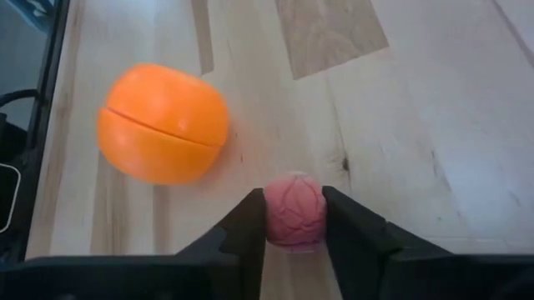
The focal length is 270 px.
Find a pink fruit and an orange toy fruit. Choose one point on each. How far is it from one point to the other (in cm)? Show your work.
Pink fruit: pixel (295, 200), depth ≈ 9.0 cm
Orange toy fruit: pixel (162, 126), depth ≈ 9.0 cm
Gap in the image plane ≈ 5.1 cm
Depth gap = 9.0 − 9.0 = 0.0 cm
Straight-line distance = √(gap in the image plane² + depth gap²) = √(5.1² + 0.0²) = 5.1 cm
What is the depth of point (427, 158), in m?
0.095
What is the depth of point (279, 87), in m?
0.125
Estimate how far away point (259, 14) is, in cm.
14.2
